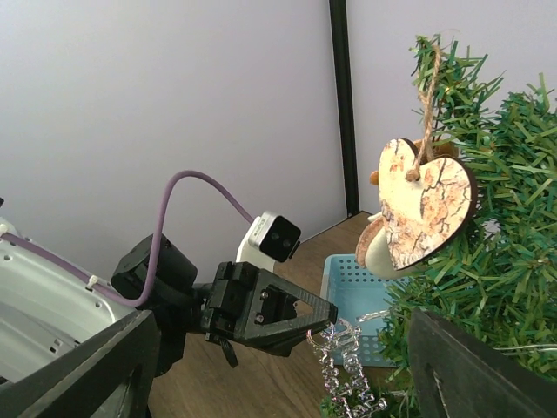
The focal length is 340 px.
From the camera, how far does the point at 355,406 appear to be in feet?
0.741

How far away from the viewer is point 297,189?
94.3cm

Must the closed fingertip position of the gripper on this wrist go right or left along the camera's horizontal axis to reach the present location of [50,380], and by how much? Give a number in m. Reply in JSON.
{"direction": "left", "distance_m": 0.041}

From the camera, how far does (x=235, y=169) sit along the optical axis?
2.671 feet

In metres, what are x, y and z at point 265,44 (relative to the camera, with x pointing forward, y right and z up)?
(0.765, -0.027, 0.372)

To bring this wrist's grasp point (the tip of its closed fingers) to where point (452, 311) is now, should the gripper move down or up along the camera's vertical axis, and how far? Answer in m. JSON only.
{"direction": "down", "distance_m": 0.020}

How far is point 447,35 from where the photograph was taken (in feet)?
2.150

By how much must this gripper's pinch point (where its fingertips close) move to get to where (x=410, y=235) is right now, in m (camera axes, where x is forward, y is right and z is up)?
(0.102, 0.076, 0.019)

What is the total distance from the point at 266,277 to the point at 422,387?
0.761 ft

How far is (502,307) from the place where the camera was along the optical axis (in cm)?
17.3

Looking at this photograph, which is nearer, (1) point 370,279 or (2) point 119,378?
(2) point 119,378

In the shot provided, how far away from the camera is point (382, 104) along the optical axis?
84.4cm

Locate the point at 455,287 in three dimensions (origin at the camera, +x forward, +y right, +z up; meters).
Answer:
(0.181, 0.096, -0.042)

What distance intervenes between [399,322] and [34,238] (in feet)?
2.148

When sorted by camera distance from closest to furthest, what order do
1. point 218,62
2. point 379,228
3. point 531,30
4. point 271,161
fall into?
point 379,228, point 531,30, point 218,62, point 271,161

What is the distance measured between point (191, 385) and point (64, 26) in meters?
0.633

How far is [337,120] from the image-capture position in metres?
0.953

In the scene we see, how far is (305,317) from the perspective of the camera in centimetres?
28.1

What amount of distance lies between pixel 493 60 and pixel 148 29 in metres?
0.634

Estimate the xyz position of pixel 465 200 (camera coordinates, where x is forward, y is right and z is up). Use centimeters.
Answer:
(15.7, 8.8, 0.4)

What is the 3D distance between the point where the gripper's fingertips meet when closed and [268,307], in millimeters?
217

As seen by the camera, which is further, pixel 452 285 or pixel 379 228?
pixel 379 228

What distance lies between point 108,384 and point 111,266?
716 millimetres

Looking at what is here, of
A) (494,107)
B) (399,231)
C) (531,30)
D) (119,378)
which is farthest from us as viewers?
(494,107)

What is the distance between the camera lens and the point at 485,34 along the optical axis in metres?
0.604

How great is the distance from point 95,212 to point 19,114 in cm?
20.8

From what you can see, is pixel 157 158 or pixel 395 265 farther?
pixel 157 158
